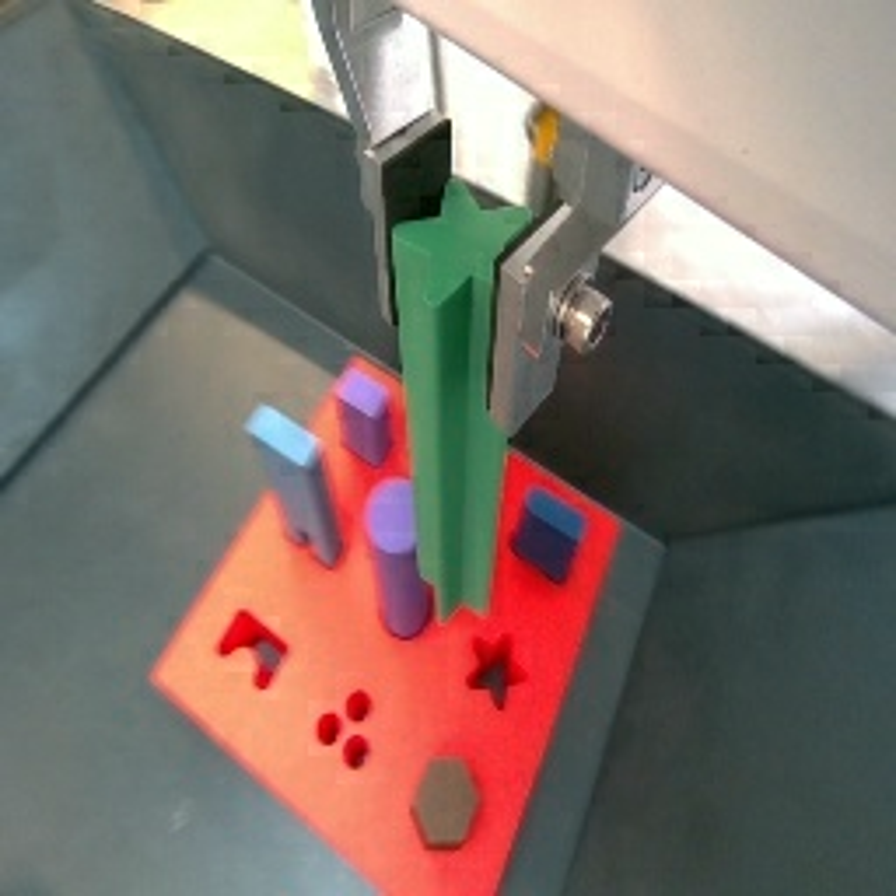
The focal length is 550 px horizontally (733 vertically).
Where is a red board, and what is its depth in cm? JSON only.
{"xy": [330, 638], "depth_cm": 35.6}
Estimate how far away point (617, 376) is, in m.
0.390
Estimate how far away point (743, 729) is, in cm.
31.7
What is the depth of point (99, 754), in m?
0.372
